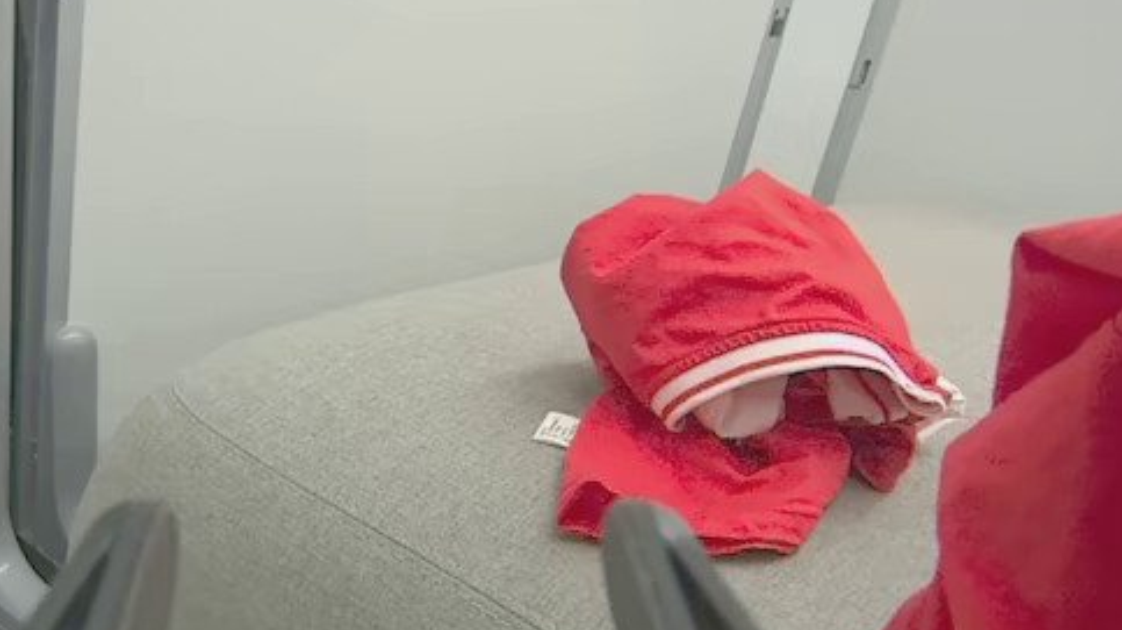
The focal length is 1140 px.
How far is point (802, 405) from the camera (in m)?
0.47
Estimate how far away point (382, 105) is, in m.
0.95
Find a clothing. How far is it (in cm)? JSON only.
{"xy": [772, 391], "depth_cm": 45.2}
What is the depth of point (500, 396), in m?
0.52
